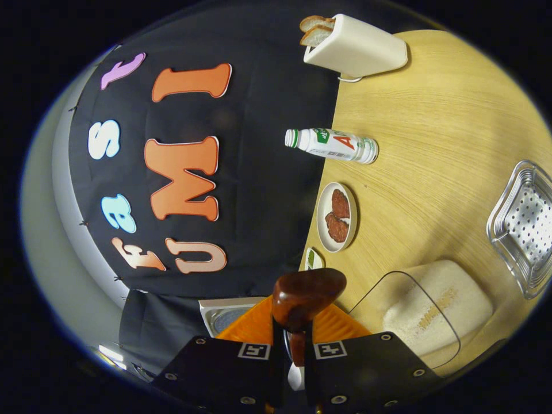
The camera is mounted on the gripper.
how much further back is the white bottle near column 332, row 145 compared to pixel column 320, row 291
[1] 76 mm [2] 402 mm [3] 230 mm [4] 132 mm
[3]
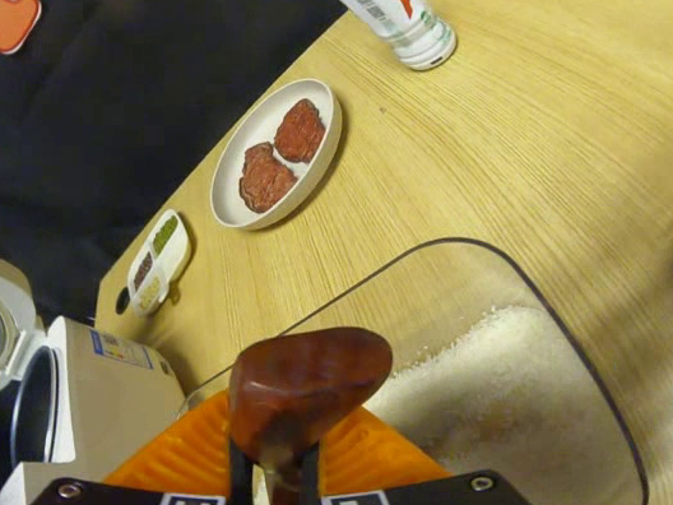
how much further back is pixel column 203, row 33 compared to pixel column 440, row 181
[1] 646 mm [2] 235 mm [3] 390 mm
[2]
